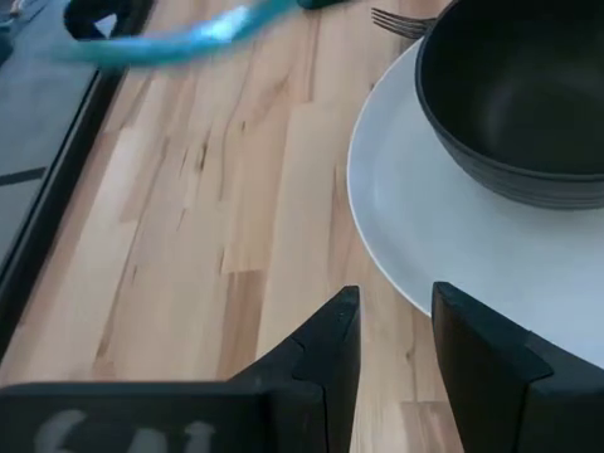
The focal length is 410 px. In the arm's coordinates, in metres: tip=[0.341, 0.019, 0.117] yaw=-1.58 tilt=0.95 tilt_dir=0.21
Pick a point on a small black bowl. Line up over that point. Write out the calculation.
Small black bowl: pixel (588, 95)
Spot straight below the gripper: (448, 390)
Offset right in the picture ~ 0.106 m
Offset up in the picture ~ 0.155 m
Picture right, in the arm's axes = (cos(yaw), sin(yaw)) = (cos(-1.58), sin(-1.58)) = (-0.009, -1.000)
Picture up, in the arm's axes = (-sin(yaw), cos(yaw)) = (1.000, -0.009)
Move = offset right * picture right + offset up * picture up = 0.106 * (-0.009, -1.000) + 0.155 * (1.000, -0.009) = (0.154, -0.107) m
Goal = tip + move = (0.341, 0.019) + (0.154, -0.107) = (0.495, -0.088) m
Distance to move = sqrt(0.154**2 + (-0.107)**2) = 0.188 m
Lined up already (within 0.02 m)? 0.188 >= 0.02, so no
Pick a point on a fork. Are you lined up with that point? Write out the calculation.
Fork: pixel (409, 27)
Spot straight below the gripper: (448, 390)
Offset right in the picture ~ 0.005 m (measured in the arm's xy plane; from this camera angle, the point appears left of the landing spot)
Offset up in the picture ~ 0.289 m
Picture right, in the arm's axes = (cos(yaw), sin(yaw)) = (cos(-1.58), sin(-1.58)) = (-0.009, -1.000)
Picture up, in the arm's axes = (-sin(yaw), cos(yaw)) = (1.000, -0.009)
Move = offset right * picture right + offset up * picture up = 0.005 * (-0.009, -1.000) + 0.289 * (1.000, -0.009) = (0.289, -0.008) m
Goal = tip + move = (0.341, 0.019) + (0.289, -0.008) = (0.630, 0.011) m
Distance to move = sqrt(0.289**2 + (-0.008)**2) = 0.289 m
Lined up (within 0.02 m)? 0.289 >= 0.02, so no
